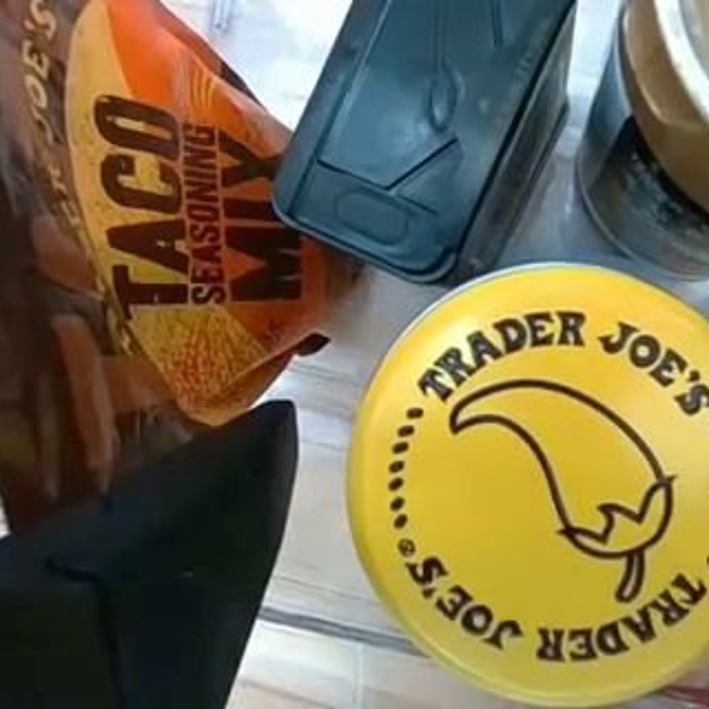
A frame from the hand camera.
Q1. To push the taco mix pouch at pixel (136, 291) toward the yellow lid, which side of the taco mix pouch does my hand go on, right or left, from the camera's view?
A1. left

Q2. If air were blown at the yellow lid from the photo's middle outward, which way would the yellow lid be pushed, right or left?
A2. right

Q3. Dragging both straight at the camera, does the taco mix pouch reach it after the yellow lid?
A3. yes

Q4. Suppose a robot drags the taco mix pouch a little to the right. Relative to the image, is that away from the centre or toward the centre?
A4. toward the centre

